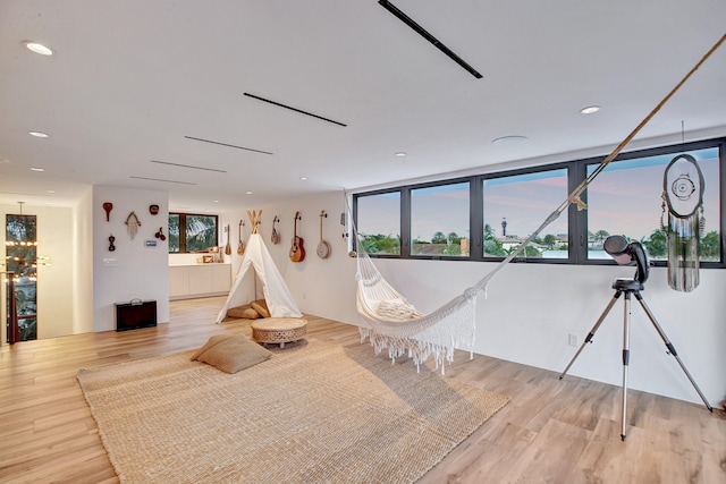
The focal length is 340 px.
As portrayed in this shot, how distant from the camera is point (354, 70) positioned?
5.76ft

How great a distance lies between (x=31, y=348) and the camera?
13.5 ft

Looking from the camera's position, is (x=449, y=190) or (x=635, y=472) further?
(x=449, y=190)

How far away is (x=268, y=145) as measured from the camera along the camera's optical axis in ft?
9.96

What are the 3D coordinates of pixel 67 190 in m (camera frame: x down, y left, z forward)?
(-0.79, 4.59, 5.34)

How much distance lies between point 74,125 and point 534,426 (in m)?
3.89

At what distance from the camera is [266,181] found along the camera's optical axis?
15.4 ft

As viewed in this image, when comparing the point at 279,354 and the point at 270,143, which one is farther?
the point at 279,354

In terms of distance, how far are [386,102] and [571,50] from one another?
990mm

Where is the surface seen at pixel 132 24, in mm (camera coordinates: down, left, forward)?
(-867, 919, 1369)

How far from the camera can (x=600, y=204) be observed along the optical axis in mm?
3223

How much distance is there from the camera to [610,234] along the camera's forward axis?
3166 millimetres

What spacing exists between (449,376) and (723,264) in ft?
7.56

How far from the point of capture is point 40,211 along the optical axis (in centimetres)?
714

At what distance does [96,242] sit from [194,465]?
4.35m

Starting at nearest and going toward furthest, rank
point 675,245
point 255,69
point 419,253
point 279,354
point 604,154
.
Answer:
point 255,69 → point 675,245 → point 604,154 → point 279,354 → point 419,253

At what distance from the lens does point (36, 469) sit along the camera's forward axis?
1.92 meters

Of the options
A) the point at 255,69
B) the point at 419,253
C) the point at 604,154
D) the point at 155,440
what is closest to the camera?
the point at 255,69

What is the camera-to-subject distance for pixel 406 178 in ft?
15.0

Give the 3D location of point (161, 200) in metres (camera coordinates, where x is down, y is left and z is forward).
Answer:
(-0.68, 3.25, 5.55)

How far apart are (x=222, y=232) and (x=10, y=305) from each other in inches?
180

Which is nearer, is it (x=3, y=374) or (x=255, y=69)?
(x=255, y=69)

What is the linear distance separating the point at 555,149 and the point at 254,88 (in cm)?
271
